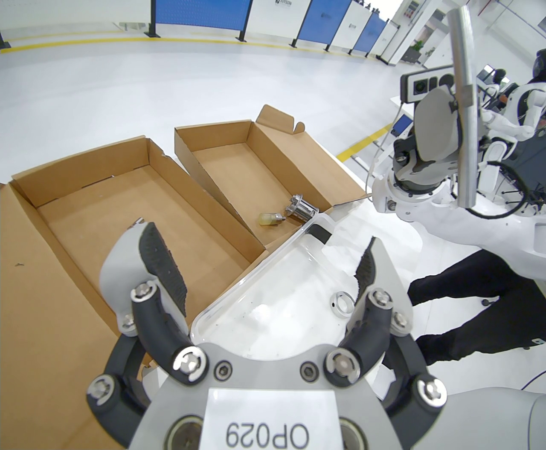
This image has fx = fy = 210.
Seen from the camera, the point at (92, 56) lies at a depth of 62.9 in.
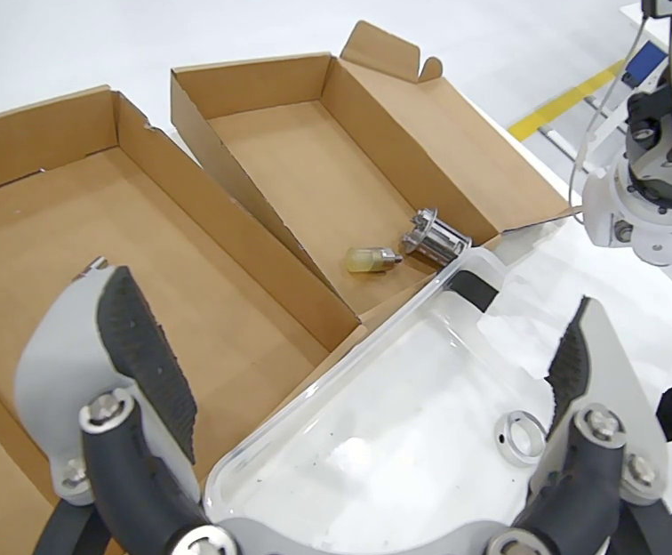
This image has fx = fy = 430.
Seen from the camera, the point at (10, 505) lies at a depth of 8.2 in.
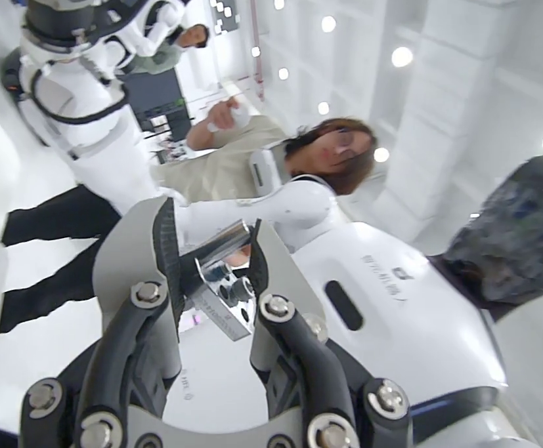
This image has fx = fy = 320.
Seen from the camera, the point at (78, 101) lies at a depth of 11.7 in.
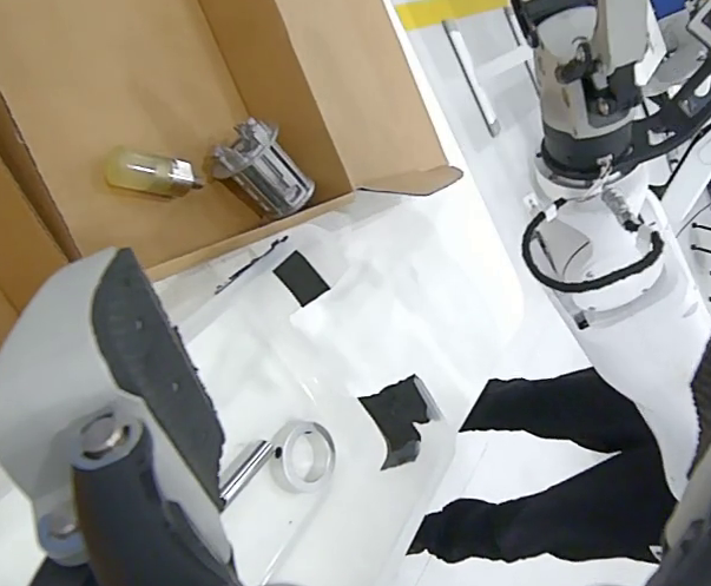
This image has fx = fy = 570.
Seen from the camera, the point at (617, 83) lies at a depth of 10.7 in.
